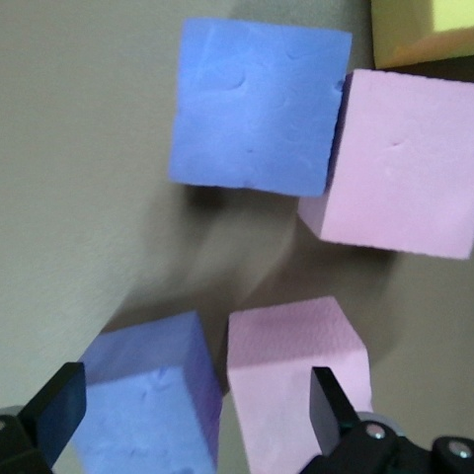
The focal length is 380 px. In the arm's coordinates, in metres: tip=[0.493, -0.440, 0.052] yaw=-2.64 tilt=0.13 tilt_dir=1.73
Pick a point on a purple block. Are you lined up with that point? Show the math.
Purple block: pixel (151, 405)
Going straight down, the gripper lands at: (201, 365)
Gap right in the image ≈ -0.020 m
Gap up in the image ≈ -0.008 m
Image right, in the arm's axes = (cos(yaw), sin(yaw)) = (cos(-2.64), sin(-2.64)) = (-0.877, -0.481)
Image up, in the arm's axes = (-sin(yaw), cos(yaw)) = (0.481, -0.877)
Move = gap right × image right + gap up × image up = -0.020 × (-0.877, -0.481) + (-0.008) × (0.481, -0.877) = (0.014, 0.017) m
Goal = tip + move = (0.493, -0.440) + (0.014, 0.017) = (0.507, -0.423) m
Distance to move = √(0.014² + 0.017²) = 0.022 m
Lined up (within 0.02 m)? 0.022 ≥ 0.02, so no
